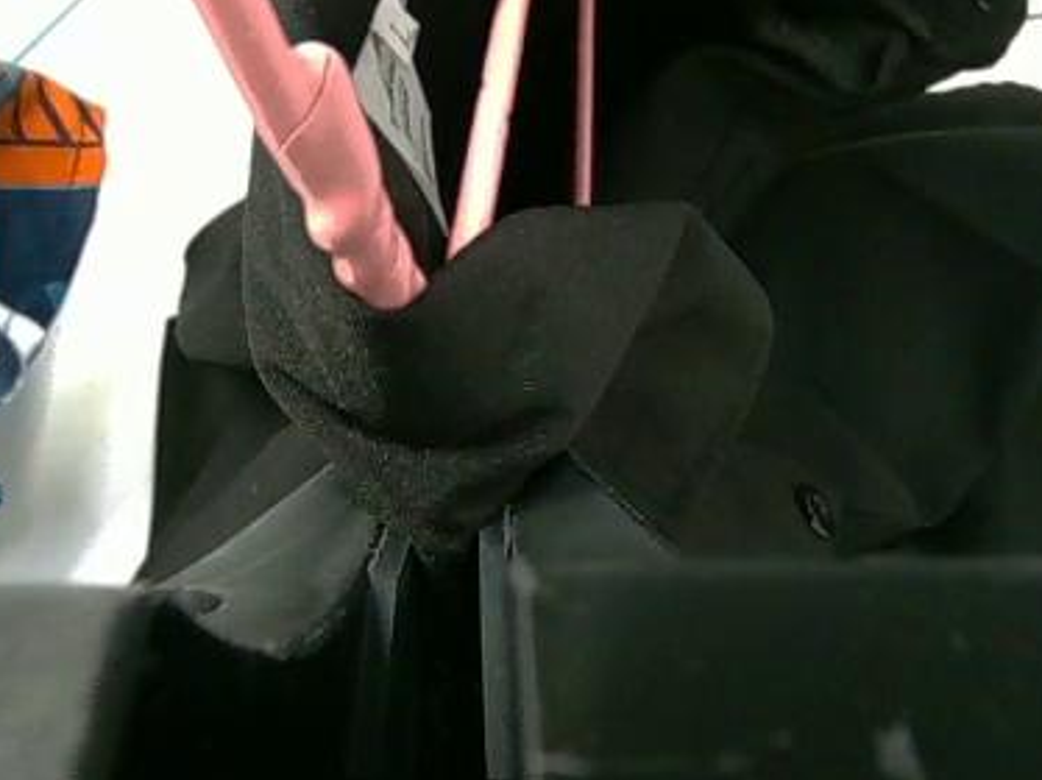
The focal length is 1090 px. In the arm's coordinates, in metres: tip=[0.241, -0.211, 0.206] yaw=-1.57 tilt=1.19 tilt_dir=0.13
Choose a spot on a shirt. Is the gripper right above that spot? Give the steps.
Shirt: pixel (918, 285)
Spot straight below the gripper: (706, 500)
Offset right in the picture ≈ 0.067 m
Offset up in the picture ≈ 0.051 m
Picture right, in the arm's axes = (cos(yaw), sin(yaw)) = (cos(-1.57), sin(-1.57)) = (0.001, -1.000)
Picture up, in the arm's axes = (-sin(yaw), cos(yaw)) = (1.000, 0.001)
Move = offset right × picture right + offset up × picture up = 0.067 × (0.001, -1.000) + 0.051 × (1.000, 0.001) = (0.051, -0.067) m
Goal = tip + move = (0.241, -0.211) + (0.051, -0.067) = (0.292, -0.278) m
Length of the move = √(0.051² + (-0.067)²) = 0.084 m
Lined up (within 0.02 m)? 0.084 ≥ 0.02, so no
